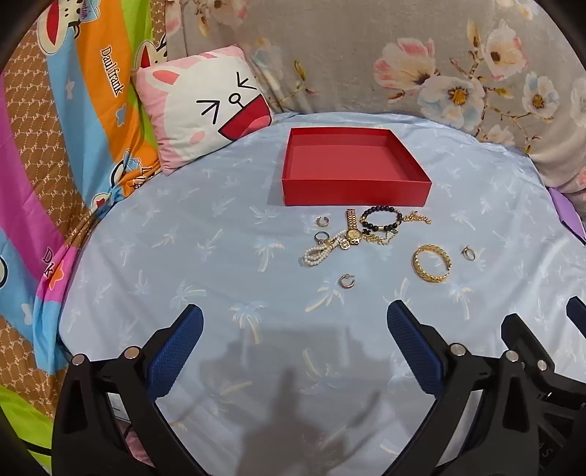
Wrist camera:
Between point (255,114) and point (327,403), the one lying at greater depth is point (255,114).
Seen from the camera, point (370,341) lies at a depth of 20 centimetres.
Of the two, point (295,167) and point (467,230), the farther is point (295,167).
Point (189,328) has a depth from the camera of 9 centimetres.
